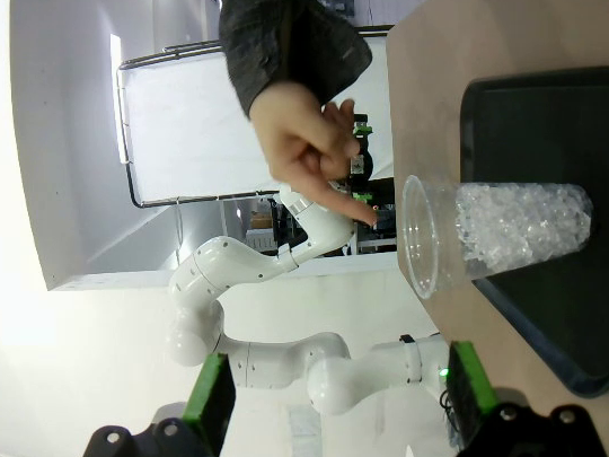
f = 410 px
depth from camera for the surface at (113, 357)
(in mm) About 1439 mm.
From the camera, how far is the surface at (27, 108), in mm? About 1533 mm.
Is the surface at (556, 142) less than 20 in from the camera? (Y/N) Y.
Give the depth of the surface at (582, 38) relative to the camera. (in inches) About 10.4 in.
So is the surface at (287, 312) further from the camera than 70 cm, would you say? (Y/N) Y.
